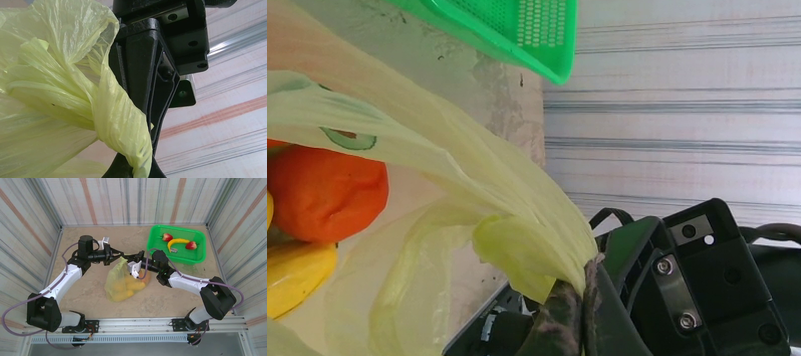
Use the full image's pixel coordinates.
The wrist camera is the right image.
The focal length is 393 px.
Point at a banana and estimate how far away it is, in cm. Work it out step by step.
Position in the image: (289, 274)
Opposite edges: (297, 241), (297, 306)
Size in pixels = 306 - 241 = 65 px
Physical size: about 4.1 cm
Distance = focal length * physical size / size in pixels = 393 * 4.1 / 65 = 24.8 cm
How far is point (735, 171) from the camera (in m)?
0.729
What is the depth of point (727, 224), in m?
0.171
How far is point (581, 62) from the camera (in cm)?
76.9
